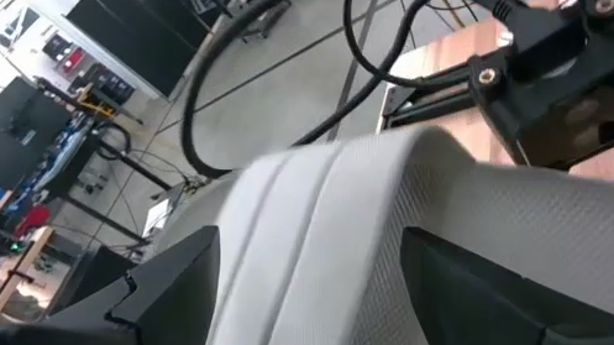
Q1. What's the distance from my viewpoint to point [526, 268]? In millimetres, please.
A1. about 119 mm

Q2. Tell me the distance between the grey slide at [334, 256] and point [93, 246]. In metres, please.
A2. about 2.642 m

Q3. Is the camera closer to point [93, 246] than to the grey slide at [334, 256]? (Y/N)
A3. N

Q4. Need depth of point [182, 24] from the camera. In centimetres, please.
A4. about 518.2 cm

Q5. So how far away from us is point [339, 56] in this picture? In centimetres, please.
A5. about 284.1 cm

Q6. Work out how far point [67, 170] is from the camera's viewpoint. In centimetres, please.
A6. about 254.4 cm

